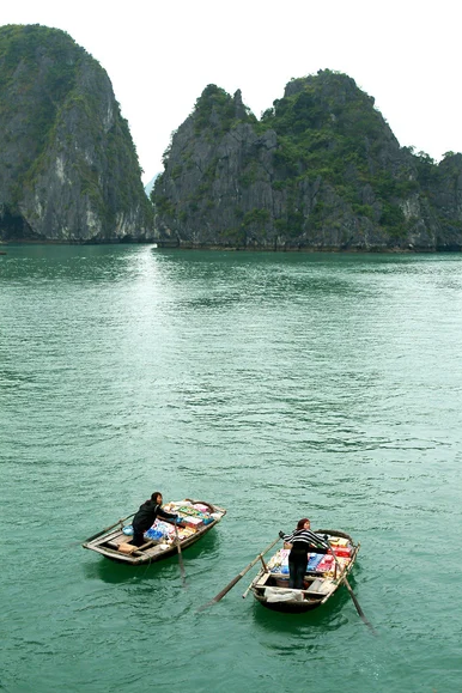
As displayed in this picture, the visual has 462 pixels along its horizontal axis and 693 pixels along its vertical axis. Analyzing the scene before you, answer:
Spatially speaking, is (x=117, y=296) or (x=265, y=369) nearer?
(x=265, y=369)

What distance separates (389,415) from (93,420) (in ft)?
39.6

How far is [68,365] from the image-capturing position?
39720 millimetres

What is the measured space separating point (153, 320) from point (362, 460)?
116ft

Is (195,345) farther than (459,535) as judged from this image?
Yes

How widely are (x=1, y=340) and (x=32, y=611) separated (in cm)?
3370

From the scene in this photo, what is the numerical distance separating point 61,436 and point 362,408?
41.2 feet

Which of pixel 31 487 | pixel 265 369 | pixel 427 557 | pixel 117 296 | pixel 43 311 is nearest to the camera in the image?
pixel 427 557

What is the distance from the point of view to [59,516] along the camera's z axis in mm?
20801

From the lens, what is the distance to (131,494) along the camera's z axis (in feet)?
73.5

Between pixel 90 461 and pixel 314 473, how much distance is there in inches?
295

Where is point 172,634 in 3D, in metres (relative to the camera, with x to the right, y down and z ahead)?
(-1.19, 5.91, 15.26)

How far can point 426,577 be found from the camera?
58.4 feet

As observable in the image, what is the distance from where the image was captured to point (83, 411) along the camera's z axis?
1219 inches

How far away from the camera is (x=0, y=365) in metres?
39.6

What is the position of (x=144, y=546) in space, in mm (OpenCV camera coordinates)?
(-2109, 4859, 18122)

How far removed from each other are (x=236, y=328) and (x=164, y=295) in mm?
24525

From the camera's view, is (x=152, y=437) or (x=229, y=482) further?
(x=152, y=437)

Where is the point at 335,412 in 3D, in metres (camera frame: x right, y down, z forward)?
(4.36, 2.74, 31.07)

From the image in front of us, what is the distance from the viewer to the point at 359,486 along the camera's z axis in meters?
23.2

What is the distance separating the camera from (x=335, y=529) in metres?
20.2

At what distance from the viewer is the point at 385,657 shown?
1467cm

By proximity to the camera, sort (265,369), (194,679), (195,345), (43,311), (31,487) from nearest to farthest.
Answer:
(194,679), (31,487), (265,369), (195,345), (43,311)
